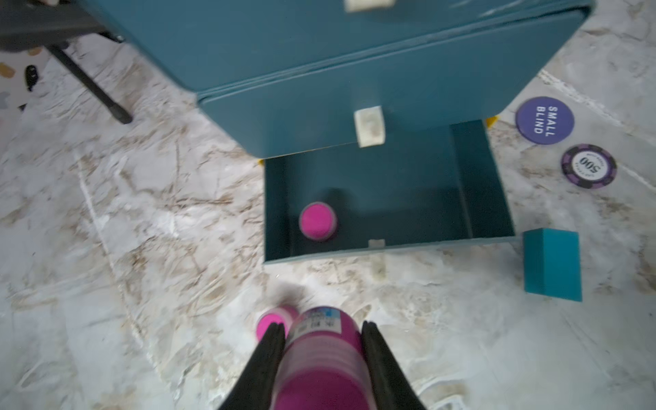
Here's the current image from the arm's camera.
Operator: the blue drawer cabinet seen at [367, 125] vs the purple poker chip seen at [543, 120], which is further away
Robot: The purple poker chip
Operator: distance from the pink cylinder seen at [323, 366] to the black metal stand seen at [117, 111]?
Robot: Roughly 419mm
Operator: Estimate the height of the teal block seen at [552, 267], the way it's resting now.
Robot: Roughly 25mm
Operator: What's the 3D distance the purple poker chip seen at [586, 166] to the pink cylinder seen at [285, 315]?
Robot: Roughly 308mm
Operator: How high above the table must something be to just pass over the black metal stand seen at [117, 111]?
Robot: Roughly 87mm
